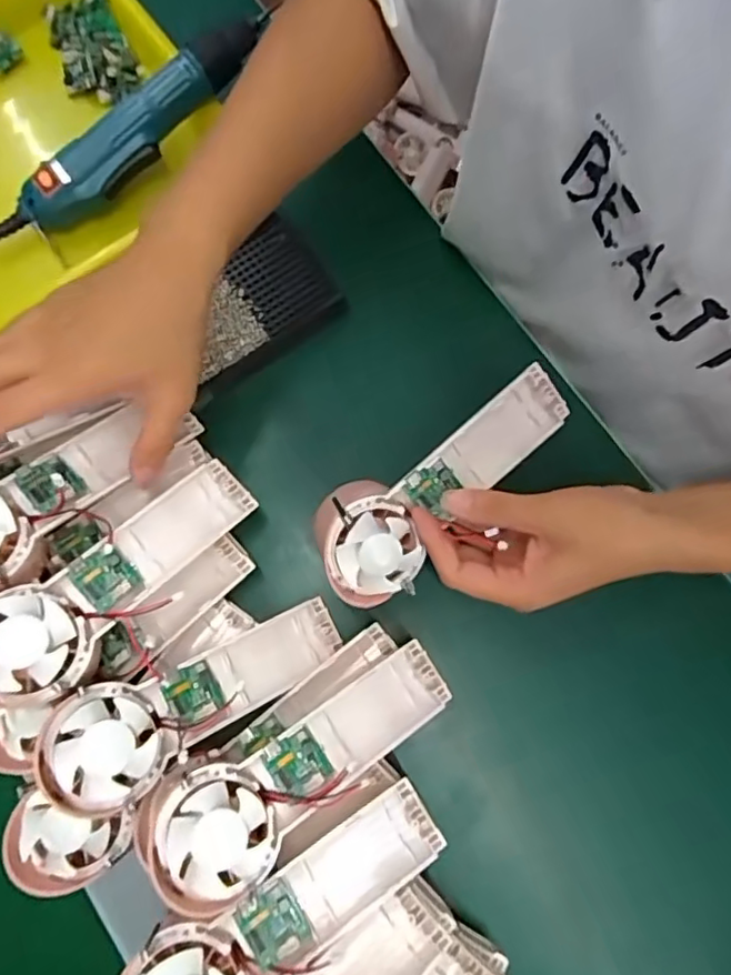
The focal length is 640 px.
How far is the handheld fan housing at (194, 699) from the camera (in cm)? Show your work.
Endpoints: (47, 797), (318, 597)
Actual size ≈ 19.3 cm
Size in the image = √((318 - 47)² + (797 - 597)²) = 337 px
Distance from the camera = focal length × actual size / size in the image = 640 × 19.3 / 337 = 36.7 cm
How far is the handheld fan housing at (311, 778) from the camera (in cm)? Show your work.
Endpoints: (151, 884), (420, 646)
Actual size ≈ 19.4 cm
Size in the image = √((420 - 151)² + (884 - 646)²) = 359 px
Distance from the camera = focal length × actual size / size in the image = 640 × 19.4 / 359 = 34.6 cm
